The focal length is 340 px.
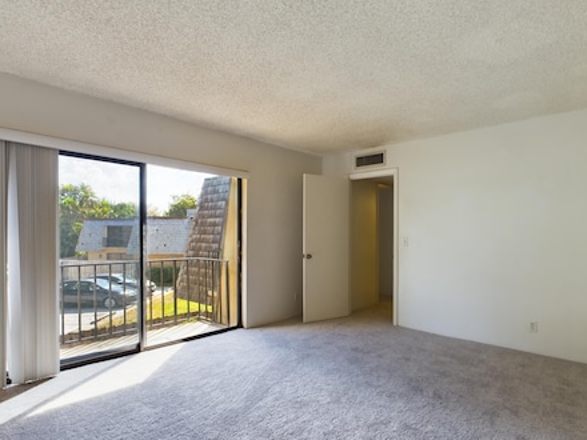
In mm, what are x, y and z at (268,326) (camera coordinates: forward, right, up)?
(4392, -306, -1415)

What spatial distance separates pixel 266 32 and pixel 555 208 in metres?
3.11

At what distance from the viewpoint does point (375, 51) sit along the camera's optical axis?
91.1 inches

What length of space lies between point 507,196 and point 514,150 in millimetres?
491

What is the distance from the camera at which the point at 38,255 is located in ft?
9.63

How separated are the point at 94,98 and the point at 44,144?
0.62 meters

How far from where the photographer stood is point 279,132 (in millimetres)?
4213

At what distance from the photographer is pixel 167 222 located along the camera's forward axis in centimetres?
438

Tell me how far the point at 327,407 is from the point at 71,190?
9.51ft

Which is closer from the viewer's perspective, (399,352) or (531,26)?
(531,26)

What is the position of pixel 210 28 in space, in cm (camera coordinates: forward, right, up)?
(214, -48, 111)

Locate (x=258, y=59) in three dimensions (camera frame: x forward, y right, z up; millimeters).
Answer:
(2469, -228, 1094)

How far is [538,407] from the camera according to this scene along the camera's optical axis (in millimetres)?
2134

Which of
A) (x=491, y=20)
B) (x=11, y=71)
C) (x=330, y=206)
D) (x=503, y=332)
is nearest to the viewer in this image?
(x=491, y=20)

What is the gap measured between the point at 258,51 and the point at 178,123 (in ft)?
5.74

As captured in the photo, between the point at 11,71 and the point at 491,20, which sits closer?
the point at 491,20

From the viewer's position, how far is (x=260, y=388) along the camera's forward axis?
8.41ft

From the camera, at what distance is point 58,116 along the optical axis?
3.07 meters

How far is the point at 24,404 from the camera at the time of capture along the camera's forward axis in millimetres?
2412

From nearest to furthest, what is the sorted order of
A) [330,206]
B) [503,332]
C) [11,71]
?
[11,71] < [503,332] < [330,206]

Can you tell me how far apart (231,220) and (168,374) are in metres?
2.28

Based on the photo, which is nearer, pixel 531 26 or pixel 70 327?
pixel 531 26

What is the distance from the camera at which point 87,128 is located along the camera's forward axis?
3214 mm
